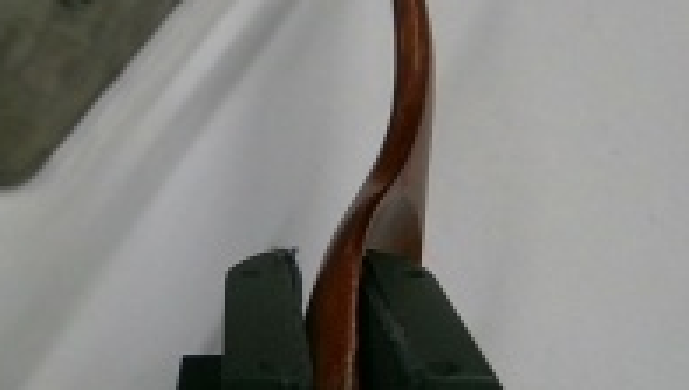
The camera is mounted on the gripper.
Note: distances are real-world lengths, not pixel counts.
Euclidean the point at (339, 289)–the point at (244, 54): 14 cm
the point at (339, 289) camera depth: 9 cm
the point at (240, 54) depth from viewpoint: 22 cm
Euclidean the point at (240, 54)–the point at (652, 268): 12 cm
